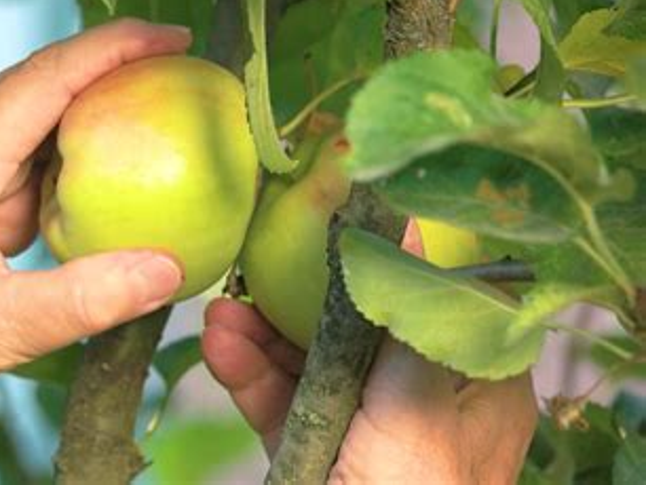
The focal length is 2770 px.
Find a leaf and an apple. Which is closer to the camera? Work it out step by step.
Leaf: pixel (465, 117), depth ≈ 66.9 cm
Apple: pixel (155, 167), depth ≈ 81.9 cm
Compare the depths: 66.9 < 81.9
Closer to the camera: leaf
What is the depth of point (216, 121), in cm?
83.0
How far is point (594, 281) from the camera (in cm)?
72.3
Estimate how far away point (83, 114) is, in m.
0.842
